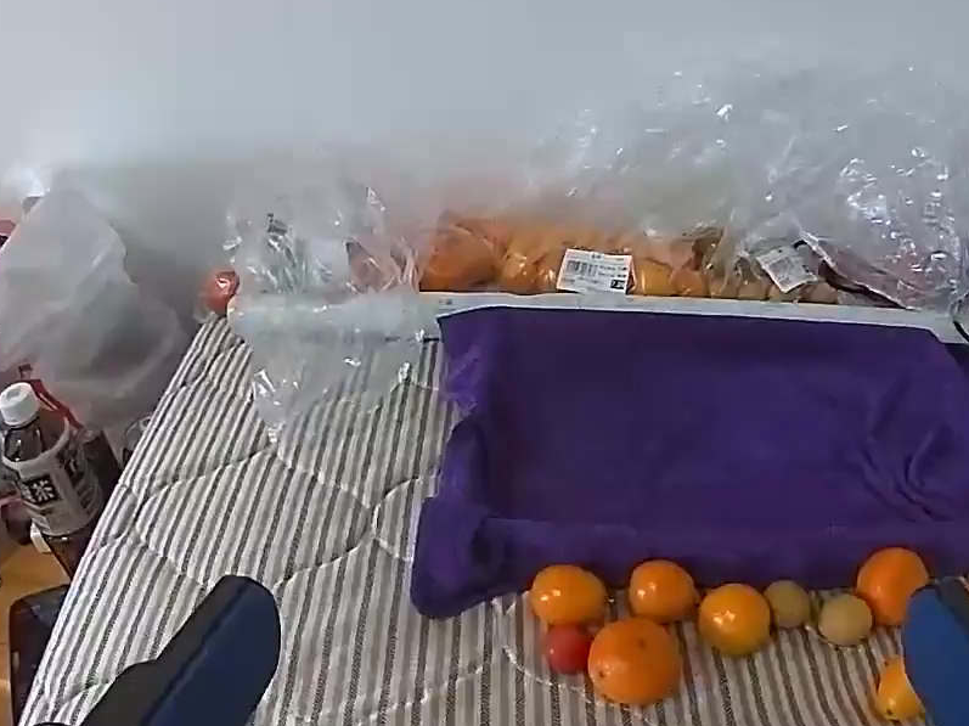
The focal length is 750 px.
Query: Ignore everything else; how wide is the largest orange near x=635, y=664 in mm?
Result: around 42 mm
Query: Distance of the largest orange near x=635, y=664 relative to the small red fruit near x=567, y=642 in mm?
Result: around 38 mm
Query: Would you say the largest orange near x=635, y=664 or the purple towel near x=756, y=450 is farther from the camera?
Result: the purple towel
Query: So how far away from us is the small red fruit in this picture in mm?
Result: around 331 mm
